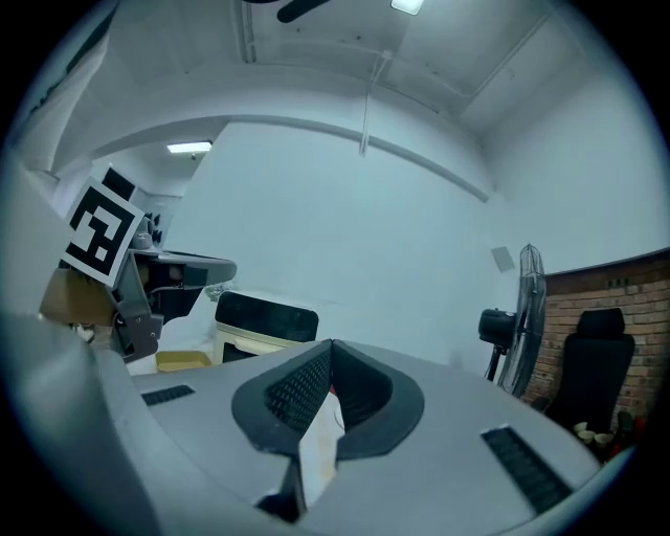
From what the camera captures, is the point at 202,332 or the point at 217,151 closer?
the point at 202,332

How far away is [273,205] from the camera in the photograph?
0.759 m

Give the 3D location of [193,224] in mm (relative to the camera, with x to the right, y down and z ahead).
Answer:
(-771, -215, 673)

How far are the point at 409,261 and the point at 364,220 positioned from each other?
0.340 m

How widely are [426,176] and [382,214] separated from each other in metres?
0.534

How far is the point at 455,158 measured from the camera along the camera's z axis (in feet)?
3.253

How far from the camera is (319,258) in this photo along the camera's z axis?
0.762m

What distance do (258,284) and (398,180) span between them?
1.016 metres

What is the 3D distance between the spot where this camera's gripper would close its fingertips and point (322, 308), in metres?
0.647

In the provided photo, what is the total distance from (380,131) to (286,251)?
1.048 metres

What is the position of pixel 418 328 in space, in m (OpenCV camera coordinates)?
(0.467, 0.360, 0.790)

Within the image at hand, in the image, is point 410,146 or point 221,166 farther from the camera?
point 410,146

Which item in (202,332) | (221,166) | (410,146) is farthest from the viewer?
(410,146)

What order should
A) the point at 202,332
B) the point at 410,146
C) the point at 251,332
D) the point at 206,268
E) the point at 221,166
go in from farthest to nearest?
the point at 410,146 > the point at 221,166 > the point at 202,332 > the point at 251,332 > the point at 206,268

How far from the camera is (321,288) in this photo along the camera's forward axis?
74.5 centimetres

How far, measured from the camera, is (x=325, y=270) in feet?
2.487

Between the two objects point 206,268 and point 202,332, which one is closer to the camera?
point 206,268

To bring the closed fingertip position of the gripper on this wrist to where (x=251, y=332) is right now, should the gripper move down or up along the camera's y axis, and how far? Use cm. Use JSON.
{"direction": "down", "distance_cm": 10.4}

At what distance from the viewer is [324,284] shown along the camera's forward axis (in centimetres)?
74.8

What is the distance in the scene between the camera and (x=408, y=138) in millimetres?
929

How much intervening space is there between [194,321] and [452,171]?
1942 millimetres

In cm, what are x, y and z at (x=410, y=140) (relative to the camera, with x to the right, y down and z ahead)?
(56.3, -91.7, 92.8)

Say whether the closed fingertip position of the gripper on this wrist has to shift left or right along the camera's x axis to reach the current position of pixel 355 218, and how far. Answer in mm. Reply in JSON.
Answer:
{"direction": "right", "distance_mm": 116}

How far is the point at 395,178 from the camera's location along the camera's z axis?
2.959 ft

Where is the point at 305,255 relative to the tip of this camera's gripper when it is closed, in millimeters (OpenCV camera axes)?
(-137, -92, 645)

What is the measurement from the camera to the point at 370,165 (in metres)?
0.885

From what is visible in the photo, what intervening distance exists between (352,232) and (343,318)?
0.435 metres
